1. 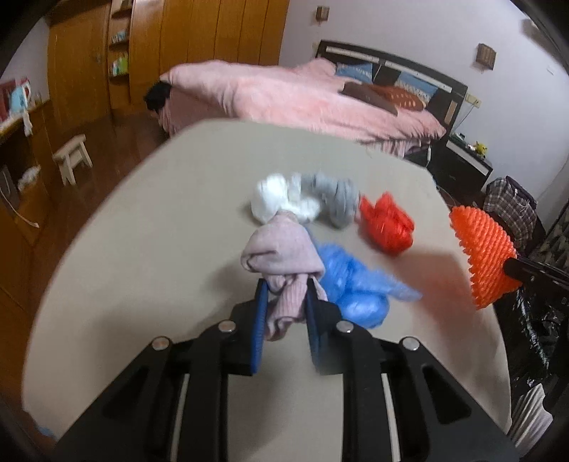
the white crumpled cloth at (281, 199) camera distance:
22 cm
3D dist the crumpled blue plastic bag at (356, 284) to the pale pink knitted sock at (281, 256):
8 cm
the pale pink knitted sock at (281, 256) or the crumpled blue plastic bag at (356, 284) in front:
The pale pink knitted sock
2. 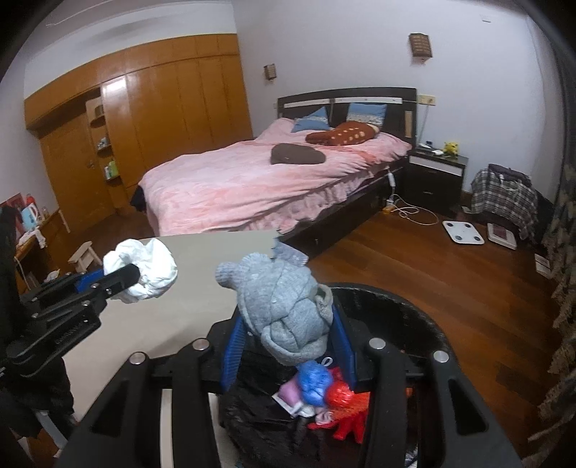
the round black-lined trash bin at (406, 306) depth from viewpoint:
33 cm
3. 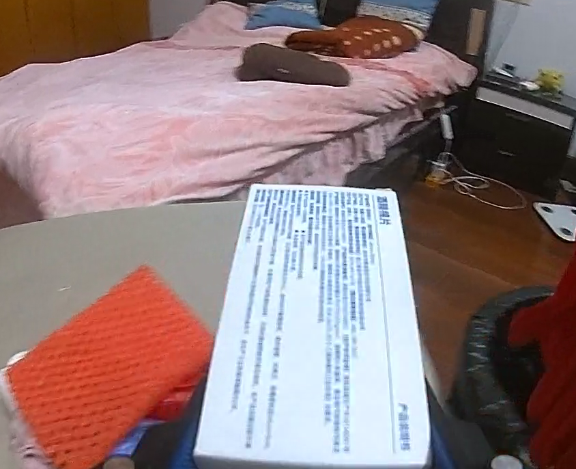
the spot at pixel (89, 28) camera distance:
288 cm
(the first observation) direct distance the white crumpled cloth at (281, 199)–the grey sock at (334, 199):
6 cm
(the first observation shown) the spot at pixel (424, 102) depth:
144 cm
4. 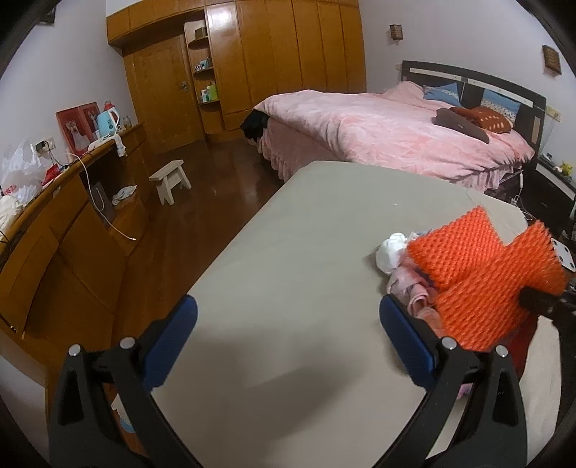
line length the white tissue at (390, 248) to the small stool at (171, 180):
176 cm
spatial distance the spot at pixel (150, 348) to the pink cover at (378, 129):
78 cm
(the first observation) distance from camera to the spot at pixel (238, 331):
7 cm
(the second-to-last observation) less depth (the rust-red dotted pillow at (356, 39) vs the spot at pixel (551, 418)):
The spot at pixel (551, 418)
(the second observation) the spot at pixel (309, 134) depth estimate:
171 cm
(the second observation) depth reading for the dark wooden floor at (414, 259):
115 cm
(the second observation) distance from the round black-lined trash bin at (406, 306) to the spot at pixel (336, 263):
89 cm
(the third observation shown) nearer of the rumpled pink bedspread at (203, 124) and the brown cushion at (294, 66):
The rumpled pink bedspread
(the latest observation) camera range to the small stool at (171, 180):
156 cm
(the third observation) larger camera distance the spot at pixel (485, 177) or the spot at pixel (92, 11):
The spot at pixel (92, 11)
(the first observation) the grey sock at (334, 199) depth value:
23 cm
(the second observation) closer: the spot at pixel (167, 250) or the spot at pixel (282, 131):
The spot at pixel (167, 250)
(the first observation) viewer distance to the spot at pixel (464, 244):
14 cm
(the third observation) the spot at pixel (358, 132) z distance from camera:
120 cm
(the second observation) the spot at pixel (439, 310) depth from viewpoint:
83 cm
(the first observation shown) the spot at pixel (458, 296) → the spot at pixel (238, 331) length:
27 cm
